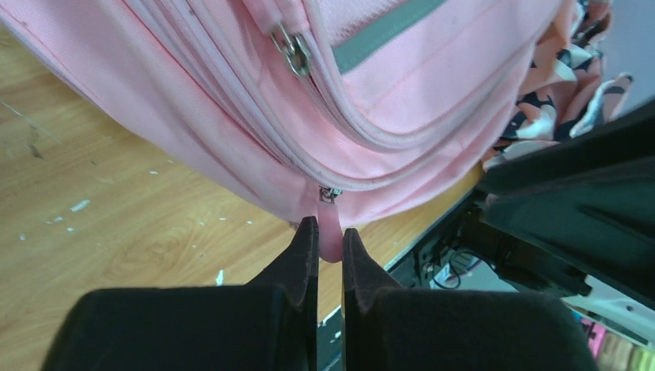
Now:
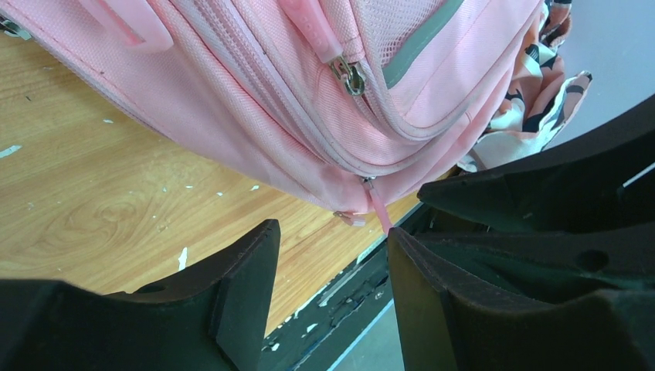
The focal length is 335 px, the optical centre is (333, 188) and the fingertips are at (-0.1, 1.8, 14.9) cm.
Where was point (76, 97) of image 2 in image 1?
[129, 156]
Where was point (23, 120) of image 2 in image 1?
[90, 180]
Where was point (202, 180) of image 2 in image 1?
[233, 212]
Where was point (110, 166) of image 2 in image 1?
[157, 208]
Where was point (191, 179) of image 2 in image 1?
[224, 212]
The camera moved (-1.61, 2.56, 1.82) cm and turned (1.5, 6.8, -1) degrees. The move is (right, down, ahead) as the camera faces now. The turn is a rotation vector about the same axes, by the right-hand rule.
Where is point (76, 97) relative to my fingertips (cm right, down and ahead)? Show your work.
Same point in image 1: (129, 156)
Lens distortion: small
Without the rotation = (129, 156) rotated by (-1.5, -6.8, 1) degrees = (71, 158)
Shift in y = 158 - 97 = 61 px
Pixels from centre = 158 - 188 = -30 px
Depth = (focal length × move down - pixels from centre × move ahead) / shift = (335 × 2.56 - (-30) × 1.82) / 61 = (857.6 - (-54.6)) / 61 = 912.2 / 61 = 15.0 cm
Right of the camera ≈ -11.7 cm
Down from the camera ≈ -4.2 cm
From the fingertips = (right, down, depth) - fingertips = (-11.7, -4.2, 15.0) - (-0.1, 1.8, 14.9) = (-11.6, -6.0, 0.1) cm
Between the fingers? no
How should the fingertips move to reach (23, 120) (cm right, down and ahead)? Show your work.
Same point in image 1: (90, 180)
Lens distortion: small
Without the rotation = (90, 180) rotated by (-1.5, -6.8, 1) degrees = (24, 183)
Shift in y = 183 - 120 = 63 px
Pixels from centre = 183 - 188 = -5 px
Depth = (focal length × move down - pixels from centre × move ahead) / shift = (335 × 2.56 - (-5) × 1.82) / 63 = (857.6 - (-9.1)) / 63 = 866.7 / 63 = 13.8 cm
Right of the camera ≈ -13.0 cm
Down from the camera ≈ -2.9 cm
From the fingertips = (right, down, depth) - fingertips = (-13.0, -2.9, 13.8) - (-0.1, 1.8, 14.9) = (-12.9, -4.7, -1.1) cm
Between the fingers? no
